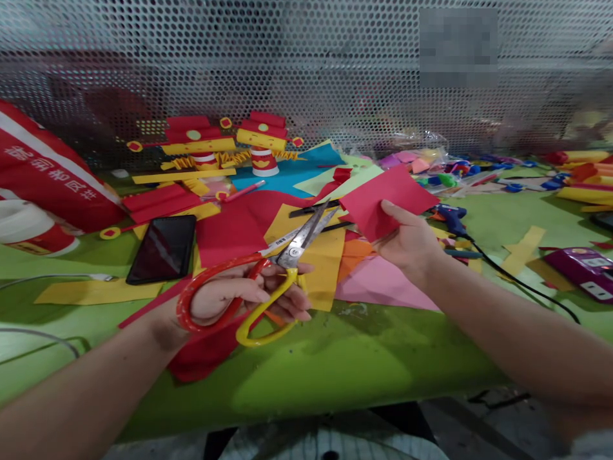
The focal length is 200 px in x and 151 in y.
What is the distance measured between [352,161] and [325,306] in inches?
18.14

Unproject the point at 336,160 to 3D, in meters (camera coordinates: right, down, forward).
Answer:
(0.080, -0.244, 0.552)

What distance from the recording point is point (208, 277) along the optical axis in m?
0.163

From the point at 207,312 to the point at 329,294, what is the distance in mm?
149

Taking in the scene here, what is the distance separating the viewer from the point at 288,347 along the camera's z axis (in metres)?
0.215

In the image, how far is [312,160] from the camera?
56.0cm

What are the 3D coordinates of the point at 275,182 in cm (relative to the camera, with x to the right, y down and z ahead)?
(-7.6, -15.2, 49.5)

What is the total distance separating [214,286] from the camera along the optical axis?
161 mm

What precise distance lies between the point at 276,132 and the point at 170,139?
216mm

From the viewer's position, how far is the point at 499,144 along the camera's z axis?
0.692 metres

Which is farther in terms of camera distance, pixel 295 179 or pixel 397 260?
pixel 295 179

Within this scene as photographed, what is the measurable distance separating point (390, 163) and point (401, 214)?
38.8cm

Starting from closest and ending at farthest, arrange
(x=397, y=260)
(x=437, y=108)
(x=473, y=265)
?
(x=397, y=260) → (x=473, y=265) → (x=437, y=108)

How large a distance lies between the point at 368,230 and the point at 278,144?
356 millimetres

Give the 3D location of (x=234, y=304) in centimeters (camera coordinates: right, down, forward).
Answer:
(-6.3, 8.6, 17.2)

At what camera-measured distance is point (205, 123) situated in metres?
0.407

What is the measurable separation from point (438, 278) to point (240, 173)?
1.688 feet

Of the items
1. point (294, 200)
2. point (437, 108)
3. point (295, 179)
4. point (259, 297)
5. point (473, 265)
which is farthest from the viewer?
point (437, 108)

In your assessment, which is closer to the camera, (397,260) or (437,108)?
(397,260)

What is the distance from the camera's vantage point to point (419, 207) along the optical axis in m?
0.258

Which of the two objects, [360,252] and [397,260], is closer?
[397,260]

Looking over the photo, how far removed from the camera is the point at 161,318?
165 millimetres

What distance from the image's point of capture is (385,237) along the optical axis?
10.41 inches
